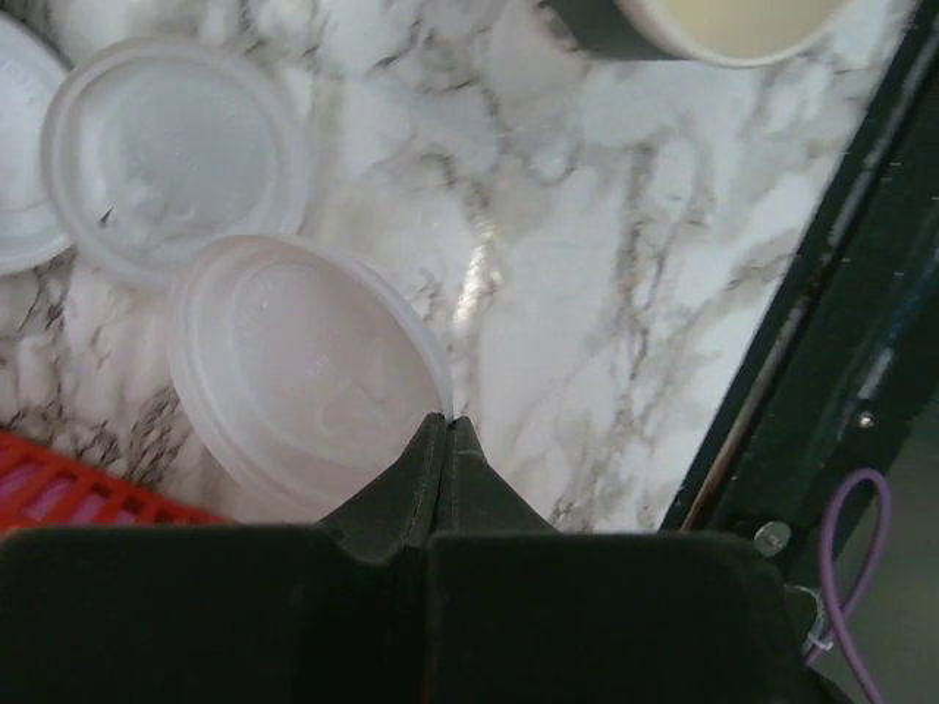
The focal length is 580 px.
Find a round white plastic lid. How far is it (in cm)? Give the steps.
Pixel: (173, 145)
Endpoints: (51, 203), (286, 104)
Span in the image = √((286 - 51)² + (203 - 104)²) = 255 px
True span ≈ 9.5 cm
Depth = focal length · true span / span in the image = 580 · 9.5 / 255 = 21.6 cm
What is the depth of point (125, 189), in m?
0.209
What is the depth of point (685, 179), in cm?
29.2
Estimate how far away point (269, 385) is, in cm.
17.1
